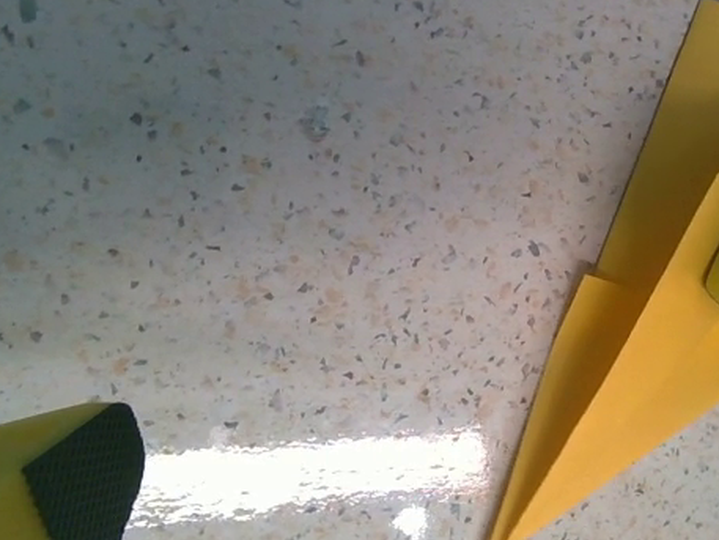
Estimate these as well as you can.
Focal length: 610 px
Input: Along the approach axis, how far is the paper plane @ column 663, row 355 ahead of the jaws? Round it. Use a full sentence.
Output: Projected onto the approach axis, the distance from the fingertips to the paper plane @ column 663, row 355 comes to 8 centimeters.
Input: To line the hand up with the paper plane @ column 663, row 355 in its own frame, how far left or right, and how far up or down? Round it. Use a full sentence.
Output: Aligning the claw with the paper plane @ column 663, row 355 in the tool frame takes 7 centimeters right and 5 centimeters down.
